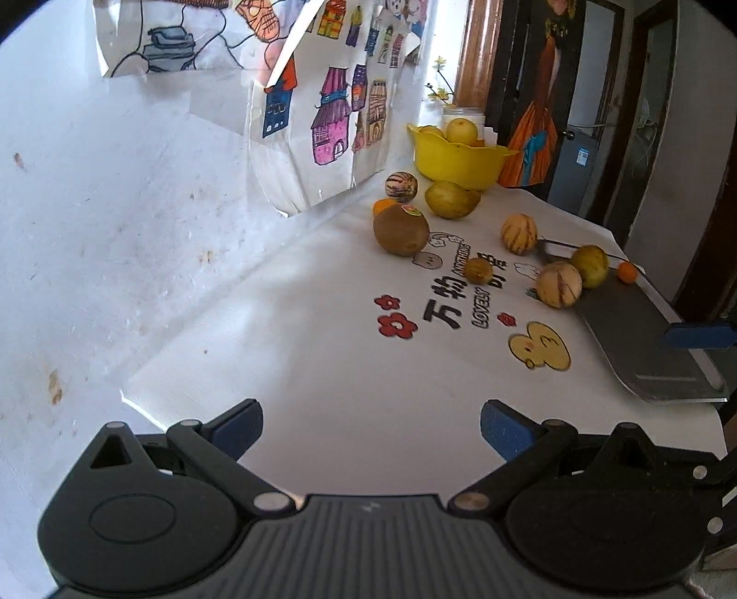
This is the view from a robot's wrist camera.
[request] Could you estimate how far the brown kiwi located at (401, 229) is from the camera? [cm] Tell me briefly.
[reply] 33.0 cm.
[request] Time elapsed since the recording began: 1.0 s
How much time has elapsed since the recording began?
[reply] The time elapsed since the recording began is 1.0 s.
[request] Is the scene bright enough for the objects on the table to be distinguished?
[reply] Yes, the scene is lit well enough for the objects on the table to be distinguished.
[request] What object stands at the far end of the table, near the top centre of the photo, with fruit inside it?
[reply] It is a yellow bowl.
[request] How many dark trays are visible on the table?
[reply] One tray.
